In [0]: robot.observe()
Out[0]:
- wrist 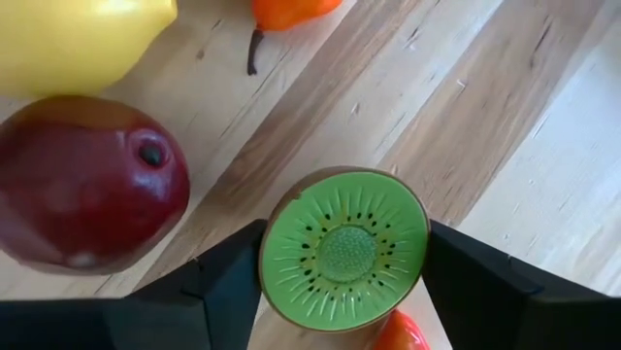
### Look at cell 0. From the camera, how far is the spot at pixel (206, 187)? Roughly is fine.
11 cm.

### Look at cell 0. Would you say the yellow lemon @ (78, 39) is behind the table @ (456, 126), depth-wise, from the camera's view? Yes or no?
No.

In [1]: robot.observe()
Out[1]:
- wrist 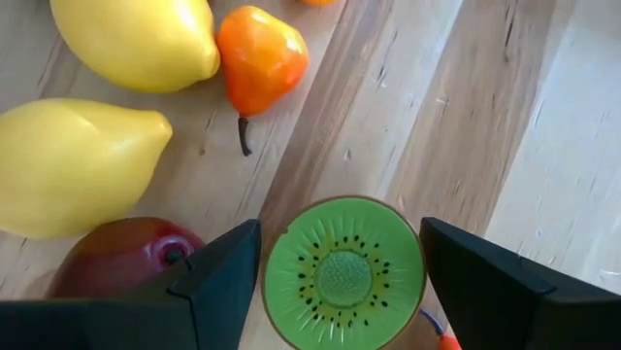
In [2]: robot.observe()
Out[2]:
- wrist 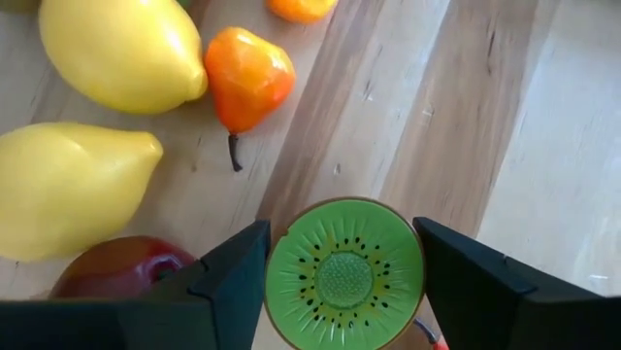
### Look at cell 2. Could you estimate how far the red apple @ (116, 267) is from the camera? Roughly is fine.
9 cm.

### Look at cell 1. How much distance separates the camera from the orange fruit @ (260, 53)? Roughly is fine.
10 cm.

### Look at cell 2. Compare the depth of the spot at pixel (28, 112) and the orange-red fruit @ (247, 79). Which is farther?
The spot at pixel (28, 112).

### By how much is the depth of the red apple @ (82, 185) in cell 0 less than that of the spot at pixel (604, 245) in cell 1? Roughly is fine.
6 cm.

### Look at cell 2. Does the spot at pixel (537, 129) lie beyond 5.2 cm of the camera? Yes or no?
Yes.

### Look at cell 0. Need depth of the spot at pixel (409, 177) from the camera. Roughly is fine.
12 cm.

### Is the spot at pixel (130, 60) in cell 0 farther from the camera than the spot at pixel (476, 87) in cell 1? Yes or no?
No.

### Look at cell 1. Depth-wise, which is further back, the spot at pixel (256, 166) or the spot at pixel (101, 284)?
The spot at pixel (256, 166).

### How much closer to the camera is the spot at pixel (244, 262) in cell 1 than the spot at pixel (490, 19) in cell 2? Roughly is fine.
5 cm.

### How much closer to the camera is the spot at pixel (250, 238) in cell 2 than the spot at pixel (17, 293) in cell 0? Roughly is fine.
2 cm.

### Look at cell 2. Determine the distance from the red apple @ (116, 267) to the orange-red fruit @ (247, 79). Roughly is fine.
7 cm.

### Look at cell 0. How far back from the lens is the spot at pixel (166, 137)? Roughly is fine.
8 cm.

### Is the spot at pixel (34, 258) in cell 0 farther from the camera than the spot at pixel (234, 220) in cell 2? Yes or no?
No.

